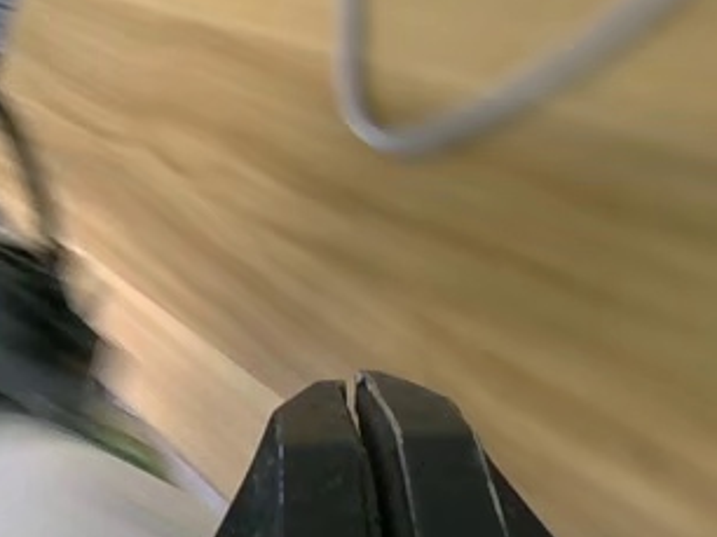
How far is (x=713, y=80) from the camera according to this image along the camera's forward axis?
0.912 feet

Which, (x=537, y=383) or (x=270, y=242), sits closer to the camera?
(x=537, y=383)

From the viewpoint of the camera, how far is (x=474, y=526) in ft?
0.222

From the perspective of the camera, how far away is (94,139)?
1.707 ft

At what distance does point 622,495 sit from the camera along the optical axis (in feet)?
0.909

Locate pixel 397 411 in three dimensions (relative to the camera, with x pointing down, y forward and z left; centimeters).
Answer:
(1.3, 8.0, -0.3)

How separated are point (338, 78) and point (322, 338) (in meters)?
0.109

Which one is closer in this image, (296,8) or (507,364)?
(507,364)

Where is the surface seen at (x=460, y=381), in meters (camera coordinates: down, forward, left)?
(0.040, 0.324, -0.035)

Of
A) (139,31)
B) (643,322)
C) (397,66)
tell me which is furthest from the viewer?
(139,31)

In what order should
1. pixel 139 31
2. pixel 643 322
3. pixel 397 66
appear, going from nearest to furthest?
pixel 643 322 < pixel 397 66 < pixel 139 31

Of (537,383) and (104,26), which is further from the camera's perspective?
(104,26)

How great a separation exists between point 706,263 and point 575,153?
5.7cm

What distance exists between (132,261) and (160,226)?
2.9 centimetres

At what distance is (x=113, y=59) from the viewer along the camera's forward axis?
0.519 m

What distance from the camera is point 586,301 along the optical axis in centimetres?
29.5

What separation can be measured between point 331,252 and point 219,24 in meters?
0.148

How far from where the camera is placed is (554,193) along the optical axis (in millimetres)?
308

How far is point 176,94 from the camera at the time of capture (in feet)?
1.538

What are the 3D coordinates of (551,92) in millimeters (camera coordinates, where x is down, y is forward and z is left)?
(-58, 314, -63)

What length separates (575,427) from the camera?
0.957 ft

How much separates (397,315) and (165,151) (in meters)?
0.184

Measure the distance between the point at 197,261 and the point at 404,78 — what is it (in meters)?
0.141
